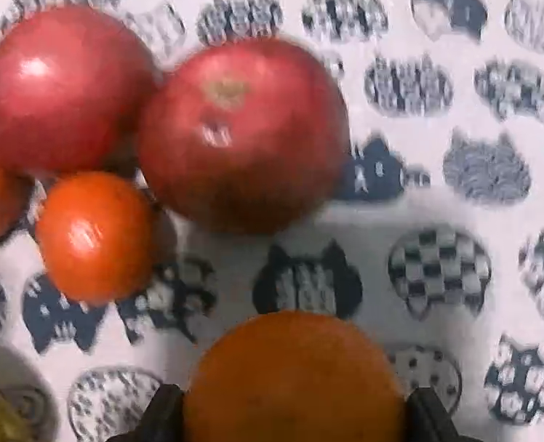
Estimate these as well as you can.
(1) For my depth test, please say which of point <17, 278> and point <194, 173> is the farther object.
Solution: Point <17, 278> is further.
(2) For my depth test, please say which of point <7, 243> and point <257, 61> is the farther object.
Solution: Point <7, 243> is further.
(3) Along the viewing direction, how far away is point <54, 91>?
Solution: Depth: 12.8 cm.
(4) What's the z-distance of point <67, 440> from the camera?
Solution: The depth is 14.3 cm.
